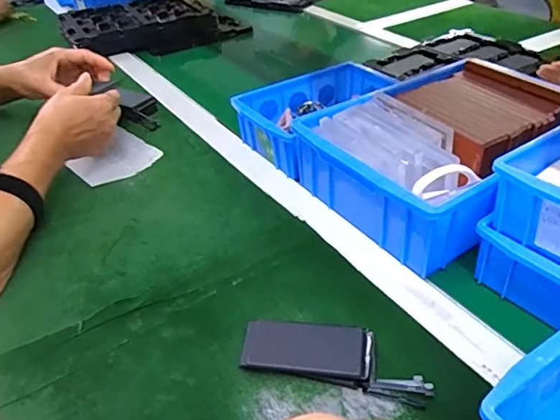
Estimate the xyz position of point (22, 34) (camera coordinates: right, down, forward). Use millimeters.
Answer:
(-588, -403, 1154)

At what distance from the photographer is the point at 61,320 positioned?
42.2 cm

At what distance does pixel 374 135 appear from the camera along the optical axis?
490 mm

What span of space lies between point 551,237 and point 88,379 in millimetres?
358

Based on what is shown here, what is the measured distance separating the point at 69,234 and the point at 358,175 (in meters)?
0.308

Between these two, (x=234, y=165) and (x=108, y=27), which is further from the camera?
(x=108, y=27)

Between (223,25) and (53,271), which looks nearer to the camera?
(53,271)

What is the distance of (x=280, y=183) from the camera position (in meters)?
0.571

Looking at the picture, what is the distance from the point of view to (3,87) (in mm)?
693

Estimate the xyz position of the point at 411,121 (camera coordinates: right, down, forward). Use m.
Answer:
(0.137, -0.093, 0.504)

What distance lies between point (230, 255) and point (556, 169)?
0.293 meters

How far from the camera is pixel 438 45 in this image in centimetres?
87.8

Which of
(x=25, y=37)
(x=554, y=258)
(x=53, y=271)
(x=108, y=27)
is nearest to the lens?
(x=554, y=258)

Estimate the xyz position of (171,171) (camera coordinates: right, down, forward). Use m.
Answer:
(-0.134, -0.048, 0.617)

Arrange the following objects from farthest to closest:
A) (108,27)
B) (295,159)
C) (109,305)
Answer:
1. (108,27)
2. (295,159)
3. (109,305)

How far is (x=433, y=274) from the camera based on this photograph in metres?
0.448

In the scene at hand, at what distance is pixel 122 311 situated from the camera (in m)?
0.422

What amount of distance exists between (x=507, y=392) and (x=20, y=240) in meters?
0.429

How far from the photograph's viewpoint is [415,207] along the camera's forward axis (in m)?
0.388

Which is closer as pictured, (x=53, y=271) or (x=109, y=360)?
(x=109, y=360)

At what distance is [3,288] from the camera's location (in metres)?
0.456

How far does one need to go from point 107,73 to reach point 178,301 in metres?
0.402

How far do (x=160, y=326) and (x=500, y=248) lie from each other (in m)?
0.282
